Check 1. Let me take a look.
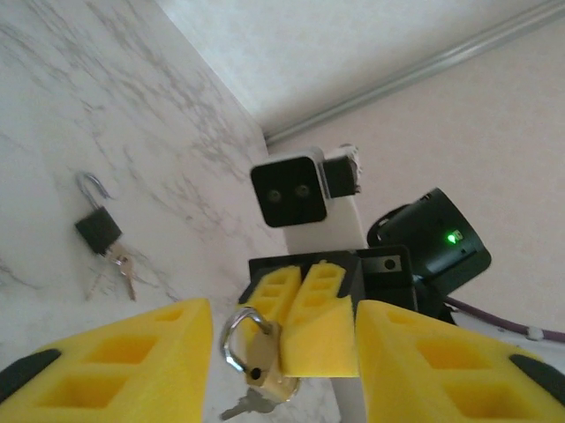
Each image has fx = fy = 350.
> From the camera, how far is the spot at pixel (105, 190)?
approximately 12in
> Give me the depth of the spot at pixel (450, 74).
approximately 33in
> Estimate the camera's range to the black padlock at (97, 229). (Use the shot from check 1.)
approximately 10in
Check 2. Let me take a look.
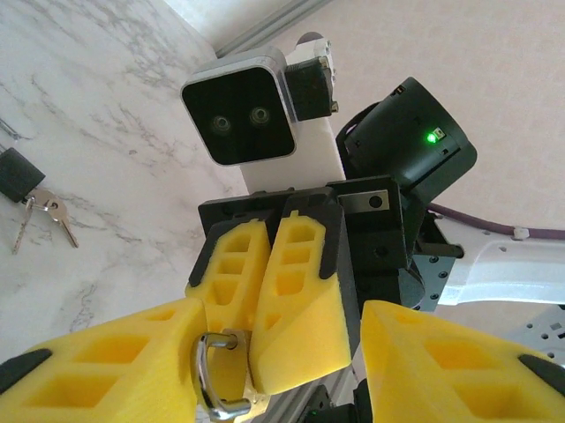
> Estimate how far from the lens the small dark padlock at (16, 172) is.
approximately 9in
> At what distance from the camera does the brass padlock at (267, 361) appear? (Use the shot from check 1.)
approximately 5in
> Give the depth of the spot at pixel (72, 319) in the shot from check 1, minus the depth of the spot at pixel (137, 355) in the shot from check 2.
6in
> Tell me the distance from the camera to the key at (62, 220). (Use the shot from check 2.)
approximately 10in
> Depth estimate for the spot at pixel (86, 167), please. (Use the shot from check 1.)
approximately 11in
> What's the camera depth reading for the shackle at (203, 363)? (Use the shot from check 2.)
approximately 3in
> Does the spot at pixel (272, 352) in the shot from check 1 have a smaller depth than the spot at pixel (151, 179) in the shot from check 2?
yes
